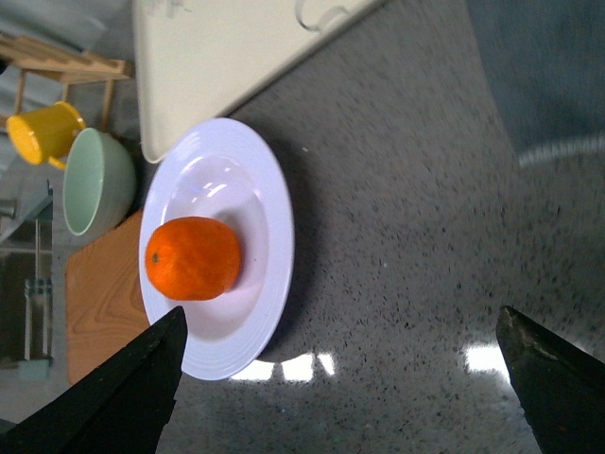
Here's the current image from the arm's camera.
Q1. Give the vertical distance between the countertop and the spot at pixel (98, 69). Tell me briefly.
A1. Its height is 2.4 cm.

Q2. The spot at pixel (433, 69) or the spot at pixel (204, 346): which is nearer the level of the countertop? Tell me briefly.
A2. It's the spot at pixel (433, 69).

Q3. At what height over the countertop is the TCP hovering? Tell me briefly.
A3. The drop is 11.6 cm.

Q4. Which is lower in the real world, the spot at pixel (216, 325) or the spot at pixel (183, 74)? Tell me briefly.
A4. The spot at pixel (183, 74) is lower.

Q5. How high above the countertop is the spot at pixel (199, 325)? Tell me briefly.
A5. It's 2.3 cm up.

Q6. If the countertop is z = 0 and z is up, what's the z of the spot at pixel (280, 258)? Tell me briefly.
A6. Its height is 2.5 cm.

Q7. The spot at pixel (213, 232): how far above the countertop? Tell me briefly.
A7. Its height is 3.3 cm.

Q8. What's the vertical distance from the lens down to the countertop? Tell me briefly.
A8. The camera is at 19.4 cm.

